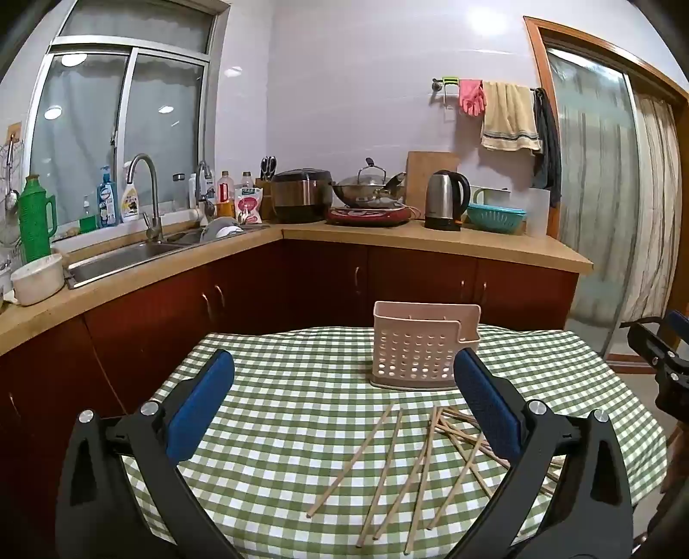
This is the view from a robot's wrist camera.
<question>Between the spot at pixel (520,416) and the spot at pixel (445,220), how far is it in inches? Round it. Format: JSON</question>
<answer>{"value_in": 38}</answer>
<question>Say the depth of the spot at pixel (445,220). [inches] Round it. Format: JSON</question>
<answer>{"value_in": 37}</answer>
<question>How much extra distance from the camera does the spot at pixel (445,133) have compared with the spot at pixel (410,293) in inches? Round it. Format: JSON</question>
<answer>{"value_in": 10}</answer>
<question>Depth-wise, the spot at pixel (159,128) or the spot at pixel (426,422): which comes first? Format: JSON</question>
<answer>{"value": "spot at pixel (426,422)"}</answer>
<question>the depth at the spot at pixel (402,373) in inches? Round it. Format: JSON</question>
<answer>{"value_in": 17}</answer>
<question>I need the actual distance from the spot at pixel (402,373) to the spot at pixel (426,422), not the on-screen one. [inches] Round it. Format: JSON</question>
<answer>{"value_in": 4}</answer>
